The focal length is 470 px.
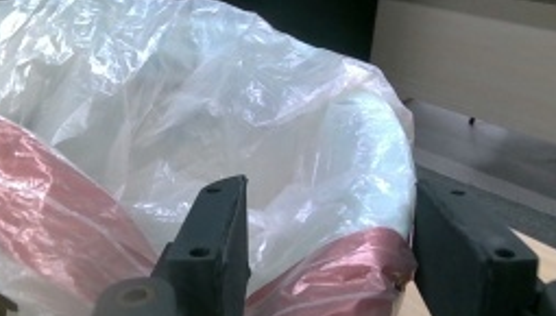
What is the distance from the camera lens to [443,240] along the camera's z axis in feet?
0.291

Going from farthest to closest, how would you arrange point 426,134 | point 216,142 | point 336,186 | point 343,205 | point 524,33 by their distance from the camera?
1. point 426,134
2. point 524,33
3. point 216,142
4. point 336,186
5. point 343,205

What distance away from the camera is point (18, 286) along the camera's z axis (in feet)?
0.436

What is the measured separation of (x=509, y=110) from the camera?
1.531 m

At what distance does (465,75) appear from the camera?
1.597 meters

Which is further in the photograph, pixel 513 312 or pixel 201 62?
pixel 201 62

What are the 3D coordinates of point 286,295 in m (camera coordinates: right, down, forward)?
(0.002, 0.028, 0.093)

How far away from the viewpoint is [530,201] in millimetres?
1602

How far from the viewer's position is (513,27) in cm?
142.3

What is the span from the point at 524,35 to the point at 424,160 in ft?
1.960

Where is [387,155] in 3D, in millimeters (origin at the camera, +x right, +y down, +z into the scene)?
(32, 0, 139)

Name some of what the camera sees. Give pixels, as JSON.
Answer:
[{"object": "red band", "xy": [330, 290]}]

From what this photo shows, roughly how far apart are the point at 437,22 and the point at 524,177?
66.2 cm

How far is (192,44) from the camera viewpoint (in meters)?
0.223

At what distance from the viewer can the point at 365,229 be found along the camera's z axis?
0.334ft

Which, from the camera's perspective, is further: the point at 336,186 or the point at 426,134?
the point at 426,134

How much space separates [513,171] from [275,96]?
1811 mm

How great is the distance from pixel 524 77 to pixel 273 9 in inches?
31.88
